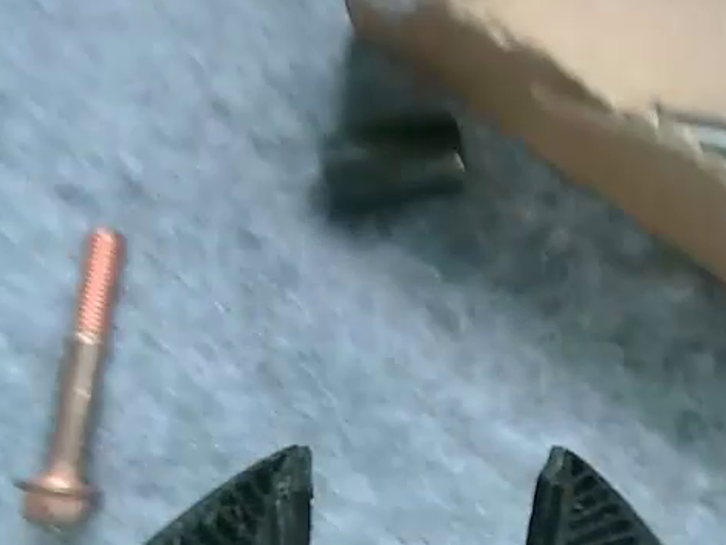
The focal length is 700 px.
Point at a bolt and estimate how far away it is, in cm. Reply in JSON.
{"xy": [73, 381], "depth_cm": 18.0}
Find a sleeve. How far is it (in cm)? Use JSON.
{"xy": [393, 157], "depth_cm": 16.8}
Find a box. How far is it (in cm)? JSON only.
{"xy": [661, 195], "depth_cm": 15.1}
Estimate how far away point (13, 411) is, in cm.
18.7
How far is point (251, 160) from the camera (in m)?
0.187
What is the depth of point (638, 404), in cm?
17.2
